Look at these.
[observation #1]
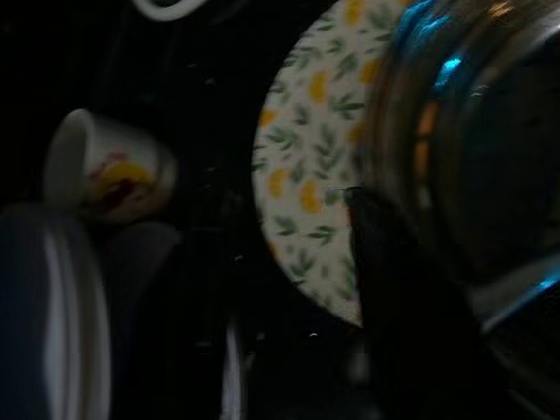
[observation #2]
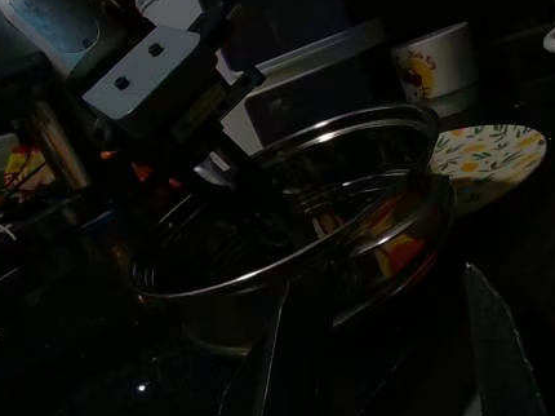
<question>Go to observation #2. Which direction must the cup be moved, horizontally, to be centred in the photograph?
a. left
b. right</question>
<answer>a</answer>
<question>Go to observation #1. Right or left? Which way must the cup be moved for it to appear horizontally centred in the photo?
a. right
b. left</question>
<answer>a</answer>
